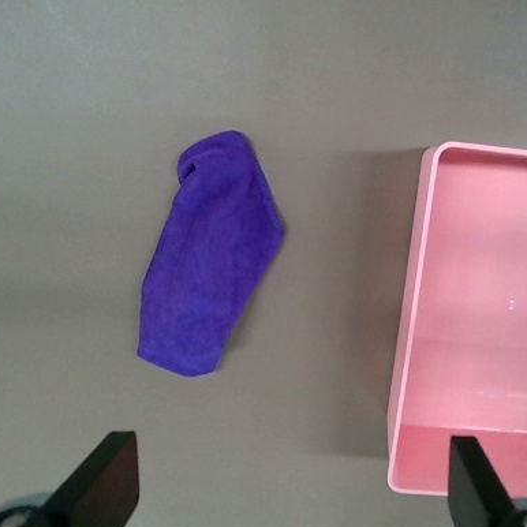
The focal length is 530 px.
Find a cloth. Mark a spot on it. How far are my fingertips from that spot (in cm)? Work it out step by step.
Where the fingertips would meet: at (298, 445), depth ≈ 16.4 cm
Cloth: at (209, 273), depth ≈ 51.3 cm
Ahead = object depth - fingertip depth = 51.3 - 16.4 = 34.9 cm
Right of the fingertips ≈ -11.0 cm
Down from the fingertips ≈ -4.0 cm
Distance = √(ahead² + right² + down²) = √(34.9² + (-11.0)² + (-4.0)²) = 36.8 cm
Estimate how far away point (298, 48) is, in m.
0.482
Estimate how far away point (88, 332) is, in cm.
55.3
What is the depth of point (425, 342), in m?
0.554
